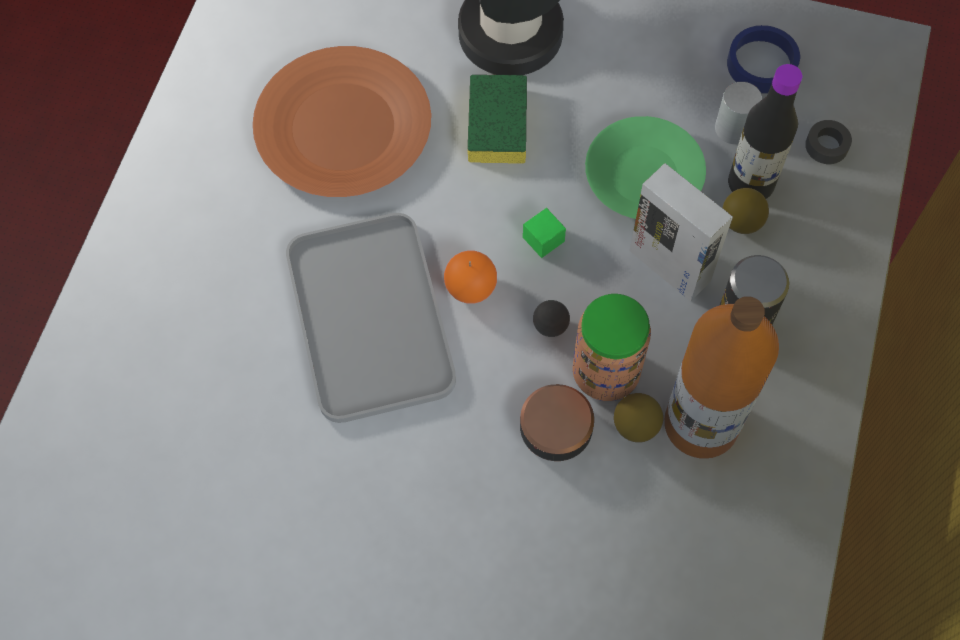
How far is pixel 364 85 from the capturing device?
1.720 m

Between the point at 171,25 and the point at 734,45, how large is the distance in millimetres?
1579

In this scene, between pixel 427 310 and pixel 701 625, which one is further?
pixel 427 310

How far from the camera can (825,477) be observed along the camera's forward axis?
1495mm

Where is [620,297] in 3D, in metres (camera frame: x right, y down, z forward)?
(0.155, -0.025, 1.440)

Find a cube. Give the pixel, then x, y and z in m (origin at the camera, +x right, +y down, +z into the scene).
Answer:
(544,232), at (0.079, -0.107, 1.589)

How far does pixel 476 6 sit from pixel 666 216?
0.447m

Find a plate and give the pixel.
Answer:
(638, 158)

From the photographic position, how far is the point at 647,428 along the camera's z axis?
1472 millimetres

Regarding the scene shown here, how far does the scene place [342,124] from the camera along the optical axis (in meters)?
1.696

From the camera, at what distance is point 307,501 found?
149.0 cm

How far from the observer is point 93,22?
2.893 meters

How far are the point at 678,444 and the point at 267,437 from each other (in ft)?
1.564

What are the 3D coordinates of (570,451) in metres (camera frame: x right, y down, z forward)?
(0.103, 0.149, 1.478)

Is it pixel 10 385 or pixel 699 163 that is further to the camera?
pixel 10 385

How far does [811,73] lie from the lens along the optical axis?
5.660 ft

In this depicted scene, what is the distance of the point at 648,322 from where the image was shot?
1427 mm

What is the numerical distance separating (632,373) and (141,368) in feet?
1.916
